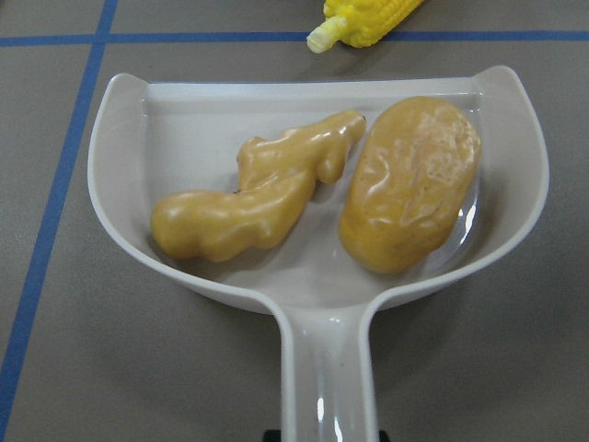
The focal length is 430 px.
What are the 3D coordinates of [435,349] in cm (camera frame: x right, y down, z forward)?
(6.9, 6.2, 21.1)

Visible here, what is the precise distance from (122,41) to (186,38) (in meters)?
0.046

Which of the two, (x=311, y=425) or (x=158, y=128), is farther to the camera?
(x=158, y=128)

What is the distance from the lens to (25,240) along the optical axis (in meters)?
0.240

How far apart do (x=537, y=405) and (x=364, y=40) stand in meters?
0.241

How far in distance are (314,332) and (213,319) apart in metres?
0.085

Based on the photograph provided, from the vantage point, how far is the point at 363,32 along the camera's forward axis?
0.289 metres

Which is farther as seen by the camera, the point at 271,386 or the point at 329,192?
the point at 329,192

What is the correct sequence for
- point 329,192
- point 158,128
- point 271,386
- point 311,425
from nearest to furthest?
point 311,425 → point 271,386 → point 329,192 → point 158,128

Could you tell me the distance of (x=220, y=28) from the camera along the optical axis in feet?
1.041

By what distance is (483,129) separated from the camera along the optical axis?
0.264m

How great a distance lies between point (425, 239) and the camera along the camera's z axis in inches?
7.55

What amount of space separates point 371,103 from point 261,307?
15.7 centimetres

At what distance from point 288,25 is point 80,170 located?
180mm

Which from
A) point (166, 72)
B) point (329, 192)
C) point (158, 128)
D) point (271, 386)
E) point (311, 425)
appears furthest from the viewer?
point (166, 72)

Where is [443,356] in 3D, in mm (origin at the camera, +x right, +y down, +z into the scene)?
(72, 65, 209)

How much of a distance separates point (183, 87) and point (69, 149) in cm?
8.1

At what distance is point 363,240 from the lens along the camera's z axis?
0.646 ft

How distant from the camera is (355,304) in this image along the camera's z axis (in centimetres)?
21.3

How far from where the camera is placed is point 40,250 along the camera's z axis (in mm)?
237

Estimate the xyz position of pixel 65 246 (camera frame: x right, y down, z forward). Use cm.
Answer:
(-12.8, 1.3, 23.8)

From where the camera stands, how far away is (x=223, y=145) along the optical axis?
0.860ft
